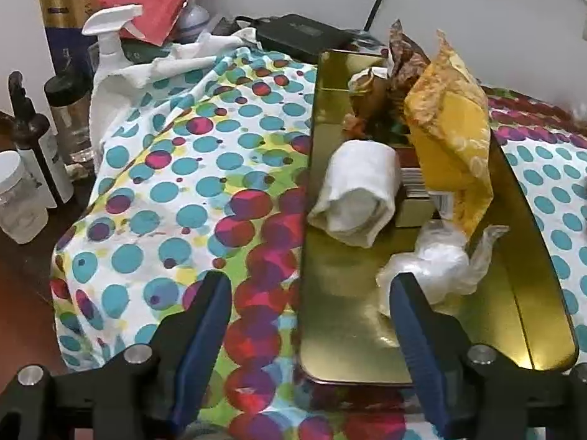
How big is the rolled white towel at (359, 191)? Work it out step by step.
Physical size ≈ 7.3 cm
Edge pixels: (341, 242), (378, 142)
Apparent size = √((378 − 341)² + (242 − 142)²) = 107 px
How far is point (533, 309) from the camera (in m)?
0.21
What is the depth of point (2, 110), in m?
1.26
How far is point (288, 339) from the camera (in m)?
0.21
